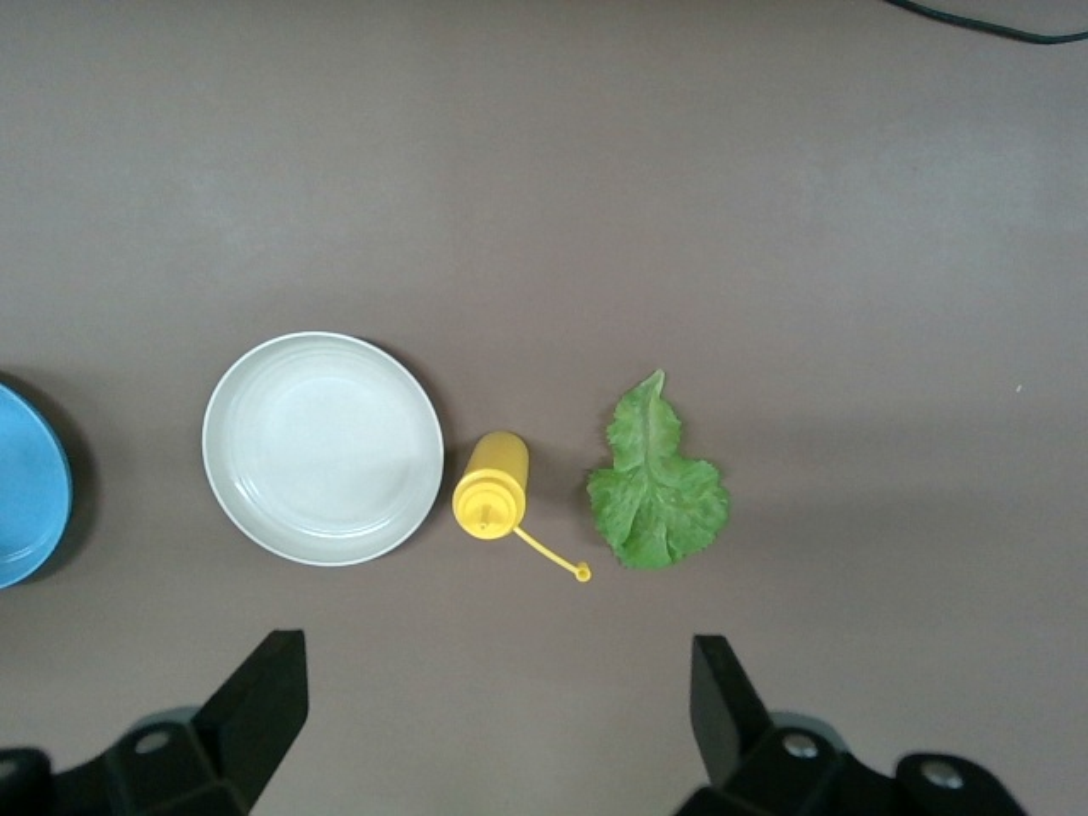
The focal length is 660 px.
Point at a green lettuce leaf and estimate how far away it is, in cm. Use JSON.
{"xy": [658, 502], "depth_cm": 56.4}
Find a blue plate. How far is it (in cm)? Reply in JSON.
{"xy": [36, 476], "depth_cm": 55.1}
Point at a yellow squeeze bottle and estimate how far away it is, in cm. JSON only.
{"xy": [488, 497], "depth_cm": 41.9}
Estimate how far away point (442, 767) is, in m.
0.618
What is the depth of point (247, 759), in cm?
12.0
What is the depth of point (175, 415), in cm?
55.7
